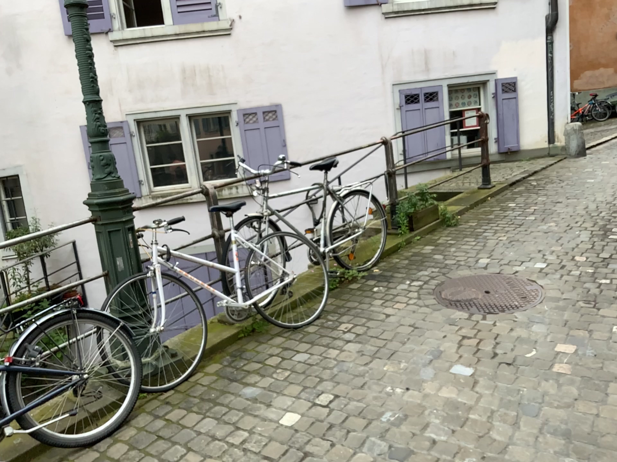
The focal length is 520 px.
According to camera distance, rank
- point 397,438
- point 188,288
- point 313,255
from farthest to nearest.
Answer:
point 313,255
point 188,288
point 397,438

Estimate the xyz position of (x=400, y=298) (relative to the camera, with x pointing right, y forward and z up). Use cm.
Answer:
(69, 367, -48)

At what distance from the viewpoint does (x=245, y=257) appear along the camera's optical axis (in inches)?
133

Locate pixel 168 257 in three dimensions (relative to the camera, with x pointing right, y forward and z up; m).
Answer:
(-0.79, 3.05, -0.15)

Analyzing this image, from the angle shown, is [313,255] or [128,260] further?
[313,255]

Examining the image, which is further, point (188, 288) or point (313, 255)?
point (313, 255)

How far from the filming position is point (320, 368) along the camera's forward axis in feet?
9.47

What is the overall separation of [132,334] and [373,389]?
130cm

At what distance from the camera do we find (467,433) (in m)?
2.18

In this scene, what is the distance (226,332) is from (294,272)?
24.7 inches

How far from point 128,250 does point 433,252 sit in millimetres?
2670

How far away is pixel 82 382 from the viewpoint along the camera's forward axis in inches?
98.5

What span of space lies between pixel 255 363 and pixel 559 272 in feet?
7.36

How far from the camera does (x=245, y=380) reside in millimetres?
2871

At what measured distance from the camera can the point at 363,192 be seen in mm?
4180

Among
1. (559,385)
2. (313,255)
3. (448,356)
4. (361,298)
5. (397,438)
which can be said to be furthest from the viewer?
(313,255)

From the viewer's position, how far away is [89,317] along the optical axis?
2.63m

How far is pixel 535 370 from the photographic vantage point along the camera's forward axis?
2561mm

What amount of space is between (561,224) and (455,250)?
42.8 inches

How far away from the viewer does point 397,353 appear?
2.91 metres

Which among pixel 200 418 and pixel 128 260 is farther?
pixel 128 260

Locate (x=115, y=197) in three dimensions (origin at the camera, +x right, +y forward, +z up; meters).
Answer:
(-1.04, 2.87, 0.19)

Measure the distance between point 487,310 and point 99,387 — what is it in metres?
2.34
